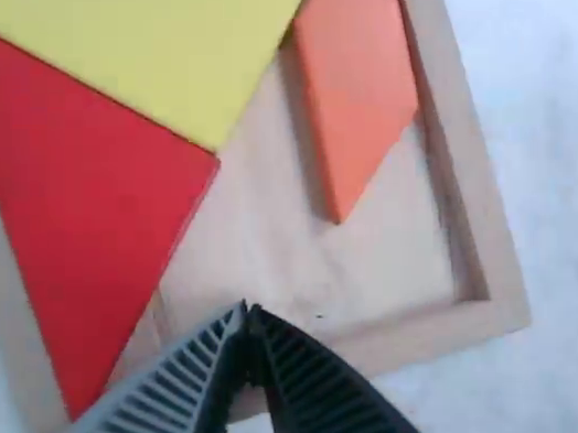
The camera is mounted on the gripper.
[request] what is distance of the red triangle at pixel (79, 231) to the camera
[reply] It's about 0.111 m away.
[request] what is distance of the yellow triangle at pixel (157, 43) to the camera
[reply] It's about 0.116 m away.
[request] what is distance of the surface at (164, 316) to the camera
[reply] It's about 0.118 m away.
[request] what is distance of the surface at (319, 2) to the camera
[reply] It's about 0.121 m away.
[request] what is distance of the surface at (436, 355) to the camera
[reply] It's about 0.125 m away.
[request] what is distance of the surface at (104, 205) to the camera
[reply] It's about 0.111 m away.
